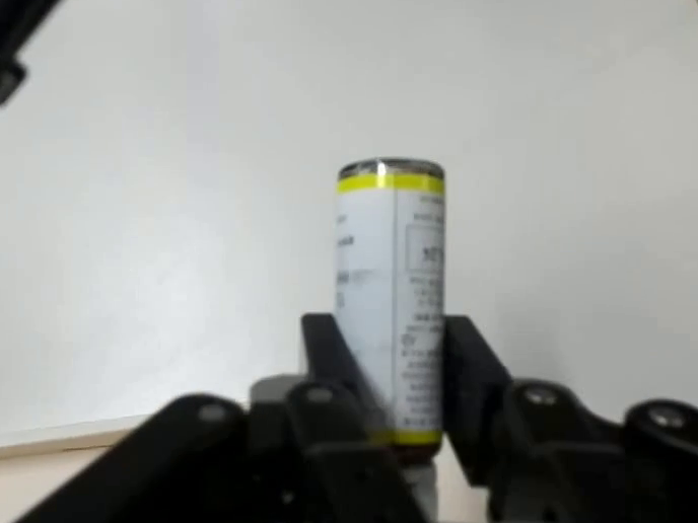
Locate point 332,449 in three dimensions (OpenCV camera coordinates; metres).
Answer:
(-0.002, 0.026, 0.104)

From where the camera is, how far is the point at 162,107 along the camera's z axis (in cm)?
40.0

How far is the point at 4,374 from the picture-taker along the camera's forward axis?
1.167ft

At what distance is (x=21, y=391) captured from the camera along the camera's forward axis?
13.86 inches

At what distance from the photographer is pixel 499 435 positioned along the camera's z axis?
0.137 meters

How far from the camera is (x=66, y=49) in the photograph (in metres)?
0.417

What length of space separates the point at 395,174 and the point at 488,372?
49 mm

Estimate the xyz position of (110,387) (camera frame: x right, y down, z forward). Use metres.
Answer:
(-0.116, 0.062, 0.350)

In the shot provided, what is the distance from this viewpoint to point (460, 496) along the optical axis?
1.005ft

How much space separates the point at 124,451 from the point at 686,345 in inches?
11.60

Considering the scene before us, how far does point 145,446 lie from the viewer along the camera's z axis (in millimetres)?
107

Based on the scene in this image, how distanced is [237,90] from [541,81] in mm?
155

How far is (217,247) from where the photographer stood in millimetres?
370

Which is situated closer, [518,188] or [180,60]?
[518,188]

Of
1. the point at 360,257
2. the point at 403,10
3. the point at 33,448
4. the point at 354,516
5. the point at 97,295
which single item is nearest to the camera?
the point at 354,516

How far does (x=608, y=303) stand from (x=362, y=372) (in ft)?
0.719

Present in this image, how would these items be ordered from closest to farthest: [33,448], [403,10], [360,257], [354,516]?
[354,516], [360,257], [33,448], [403,10]

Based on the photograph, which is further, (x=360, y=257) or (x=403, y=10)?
(x=403, y=10)

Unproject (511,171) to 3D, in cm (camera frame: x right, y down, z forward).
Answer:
(7.7, -4.3, 37.4)

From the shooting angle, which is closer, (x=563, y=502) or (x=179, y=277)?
(x=563, y=502)

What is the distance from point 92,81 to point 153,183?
7.7 centimetres

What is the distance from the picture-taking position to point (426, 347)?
163mm
